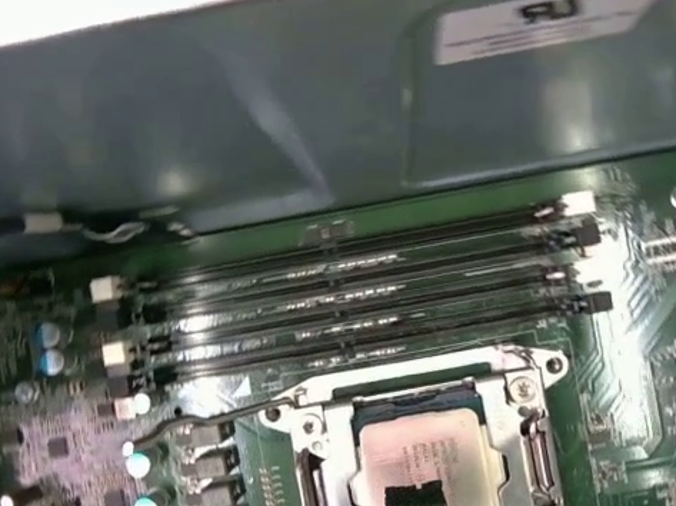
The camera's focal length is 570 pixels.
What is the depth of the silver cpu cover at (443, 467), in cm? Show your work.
Actual span ~ 8.2 cm
Edges: (301, 492), (554, 449)
Apparent span = sqrt((554 - 301)**2 + (492 - 449)**2) = 257 px
Depth = focal length * actual span / apparent span = 570 * 8.2 / 257 = 18.2 cm
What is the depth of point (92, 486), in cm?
19.0
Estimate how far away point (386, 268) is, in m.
0.187
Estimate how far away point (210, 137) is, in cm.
10.2
